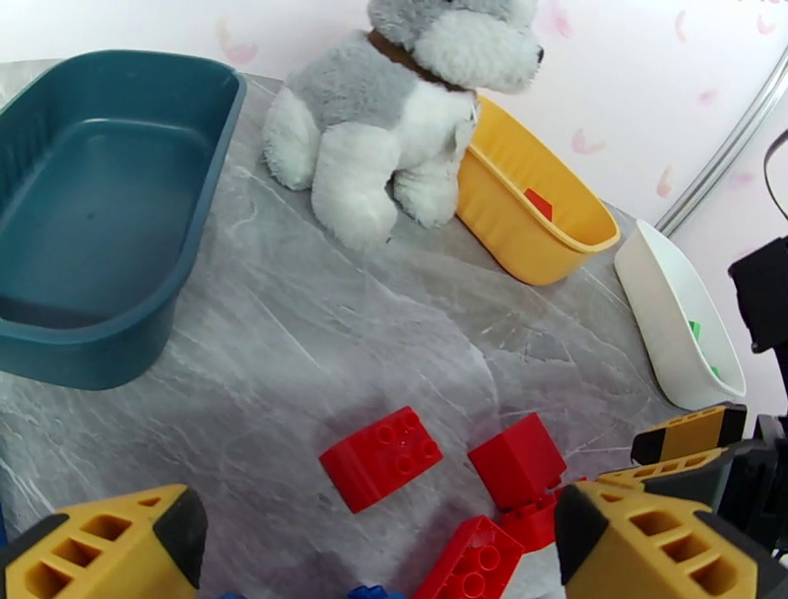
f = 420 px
The gap from the gripper tips to the square red lego at <477, 565> is around 101mm.
Measured along the approach axis, the fingertips are short of the yellow tray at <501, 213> by 248mm.
The gripper is lined up with the yellow tray once it moves 92mm right and 9mm up.
The plush husky lies at roughly 222mm from the camera.
